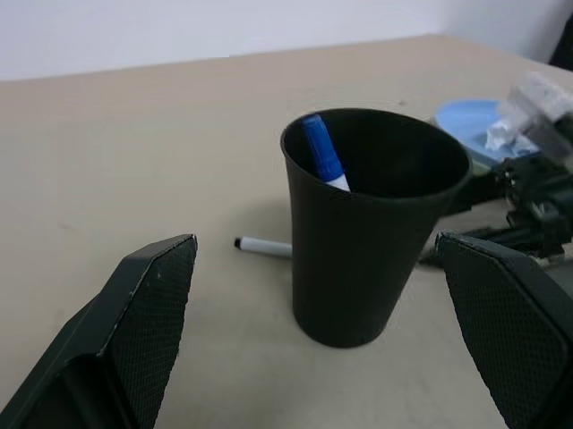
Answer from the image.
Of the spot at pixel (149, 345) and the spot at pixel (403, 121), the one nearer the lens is the spot at pixel (149, 345).
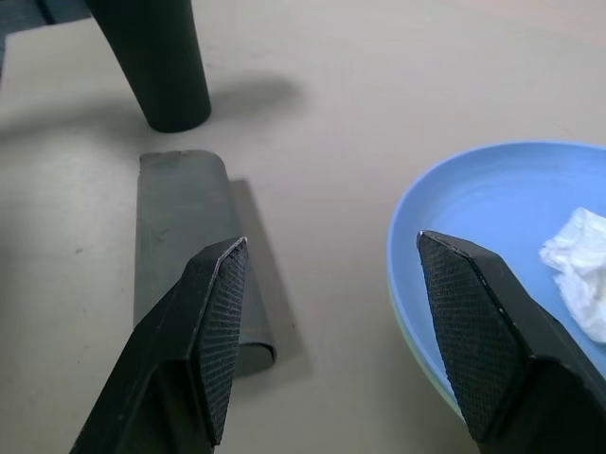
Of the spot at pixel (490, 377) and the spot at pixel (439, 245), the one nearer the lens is the spot at pixel (490, 377).
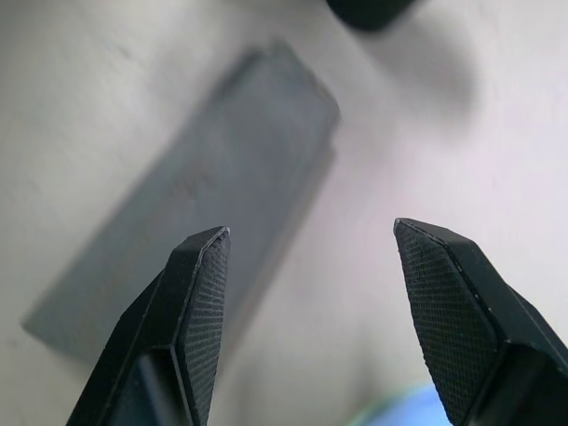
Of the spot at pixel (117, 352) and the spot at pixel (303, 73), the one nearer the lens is the spot at pixel (117, 352).
